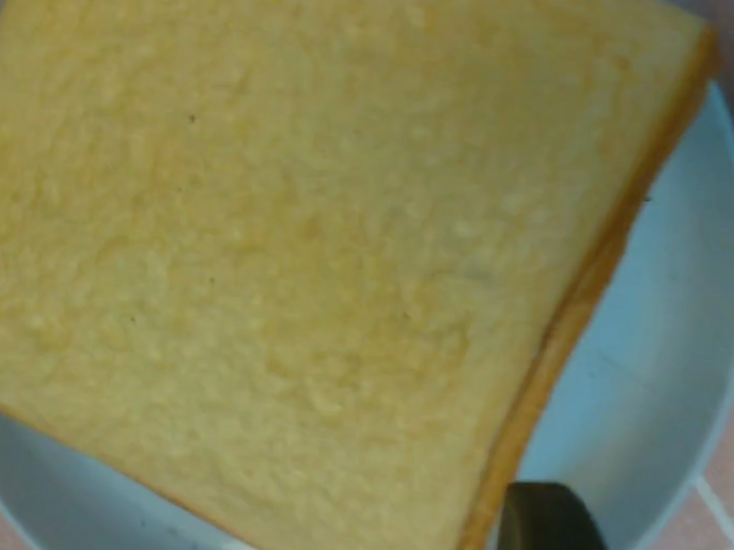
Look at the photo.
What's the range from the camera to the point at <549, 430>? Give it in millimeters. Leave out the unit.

242

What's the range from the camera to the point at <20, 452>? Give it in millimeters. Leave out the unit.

242

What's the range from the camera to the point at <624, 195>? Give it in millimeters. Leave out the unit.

191

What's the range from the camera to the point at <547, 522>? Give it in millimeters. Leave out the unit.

101

